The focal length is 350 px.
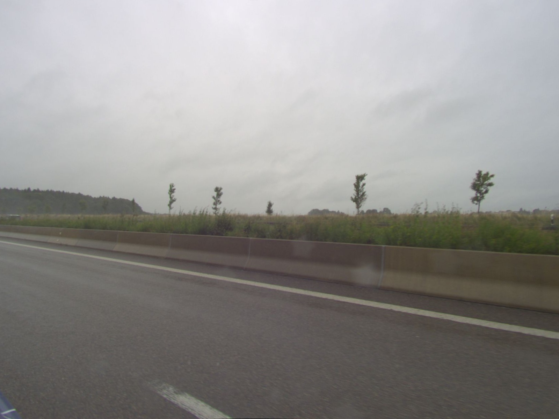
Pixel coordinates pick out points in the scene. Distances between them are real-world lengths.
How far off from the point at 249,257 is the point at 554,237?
6110 millimetres

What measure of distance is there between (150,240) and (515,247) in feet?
33.3

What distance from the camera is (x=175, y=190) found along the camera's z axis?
52437mm

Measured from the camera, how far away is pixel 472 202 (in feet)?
90.9

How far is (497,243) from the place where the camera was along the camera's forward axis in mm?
6192

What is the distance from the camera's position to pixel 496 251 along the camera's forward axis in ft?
20.3

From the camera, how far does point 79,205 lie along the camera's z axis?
6938 cm

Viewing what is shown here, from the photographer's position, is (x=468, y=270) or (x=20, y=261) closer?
(x=468, y=270)

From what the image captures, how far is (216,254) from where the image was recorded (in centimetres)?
969

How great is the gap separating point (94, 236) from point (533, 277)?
48.1 feet

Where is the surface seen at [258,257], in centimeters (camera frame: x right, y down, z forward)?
(-53, 116, 872)

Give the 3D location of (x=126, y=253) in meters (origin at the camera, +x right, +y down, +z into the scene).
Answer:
(-5.57, 1.55, 12.34)

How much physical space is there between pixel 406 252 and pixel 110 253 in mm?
10805

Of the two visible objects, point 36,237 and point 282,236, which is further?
point 36,237

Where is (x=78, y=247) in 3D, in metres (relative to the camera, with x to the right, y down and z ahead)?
(-8.89, 1.65, 14.82)

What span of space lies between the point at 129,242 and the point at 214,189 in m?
33.8

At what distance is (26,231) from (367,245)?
20.9m

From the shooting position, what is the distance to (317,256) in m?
7.79

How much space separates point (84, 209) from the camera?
229 feet

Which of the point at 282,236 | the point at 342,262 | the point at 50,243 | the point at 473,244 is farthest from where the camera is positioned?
the point at 50,243

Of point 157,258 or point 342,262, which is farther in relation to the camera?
point 157,258

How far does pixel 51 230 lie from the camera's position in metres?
17.3

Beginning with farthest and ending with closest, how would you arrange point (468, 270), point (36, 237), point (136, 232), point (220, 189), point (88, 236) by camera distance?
point (220, 189)
point (36, 237)
point (88, 236)
point (136, 232)
point (468, 270)
